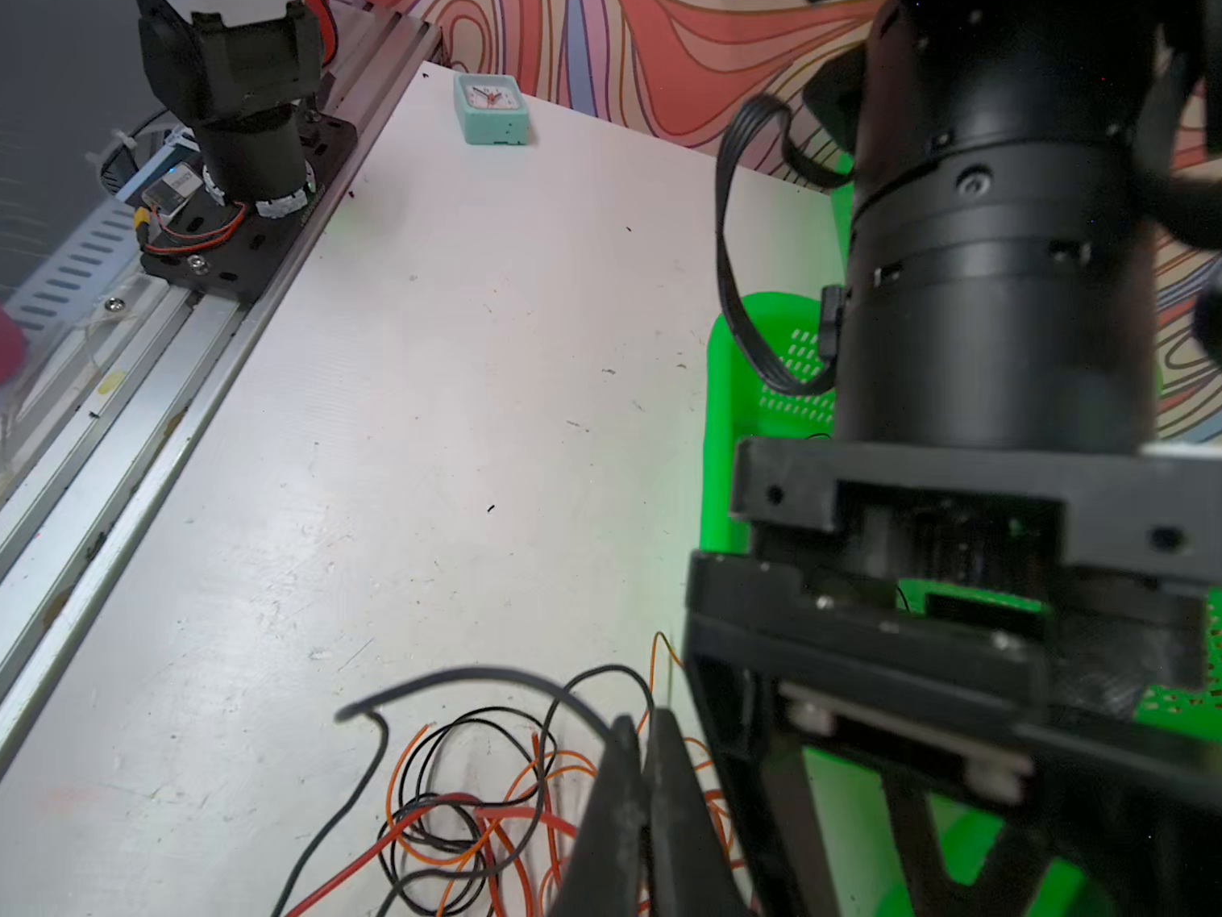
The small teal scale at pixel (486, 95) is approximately 65 mm in width.
